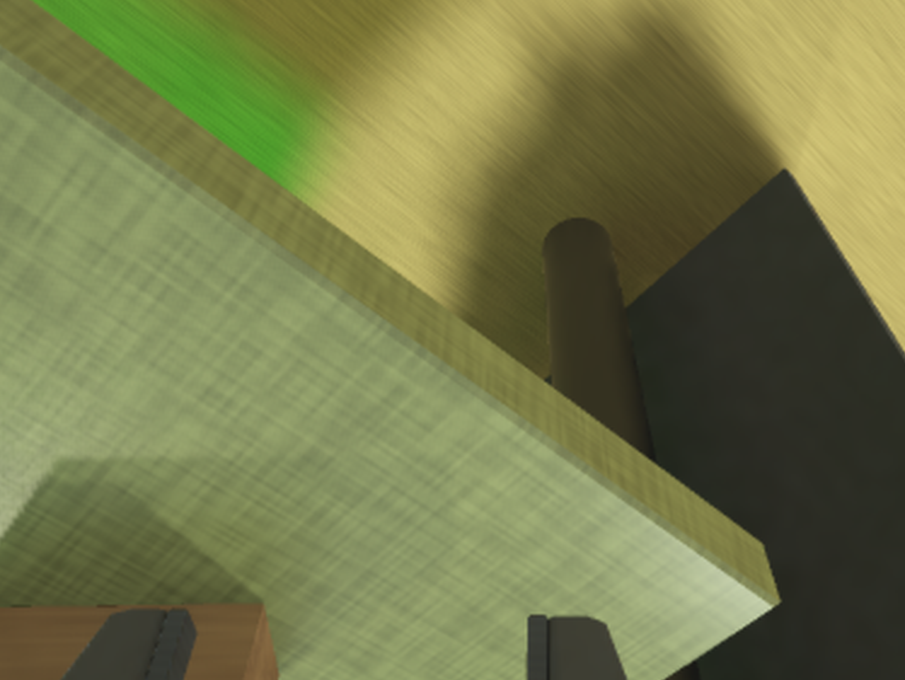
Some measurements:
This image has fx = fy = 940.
TCP lateral offset to the block at pixel x=20, y=666 ... 0.131 metres to the left
L/R offset from the gripper to point x=39, y=388 ... 0.112 metres to the left
point x=114, y=538 L/R of the fingertips ... Left
